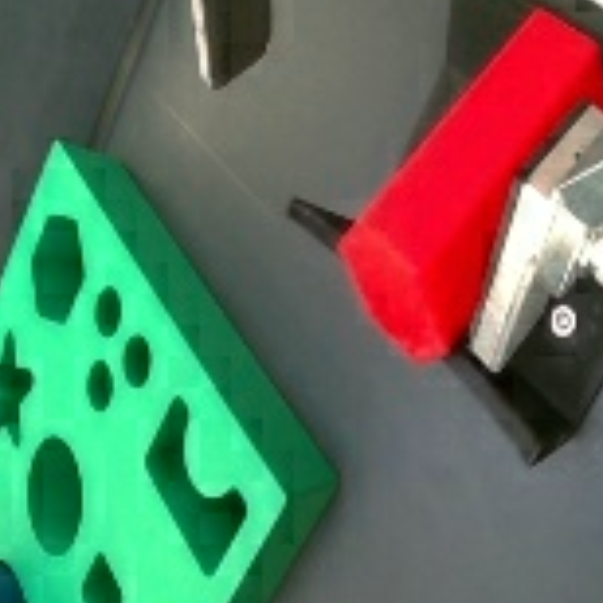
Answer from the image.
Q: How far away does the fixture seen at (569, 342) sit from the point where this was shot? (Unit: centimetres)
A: Approx. 25.4 cm
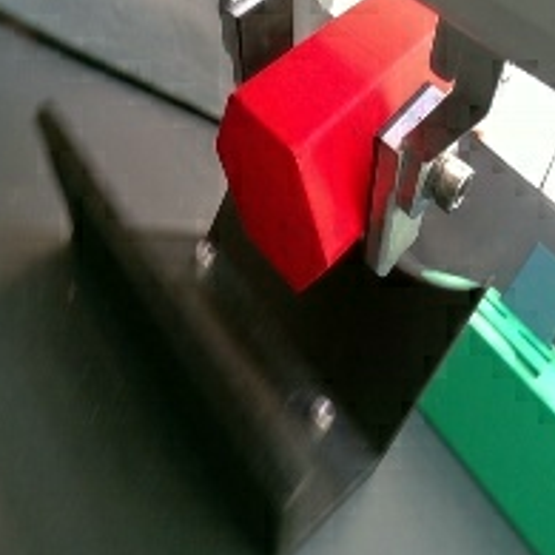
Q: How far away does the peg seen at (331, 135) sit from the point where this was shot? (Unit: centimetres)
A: Approx. 10.7 cm
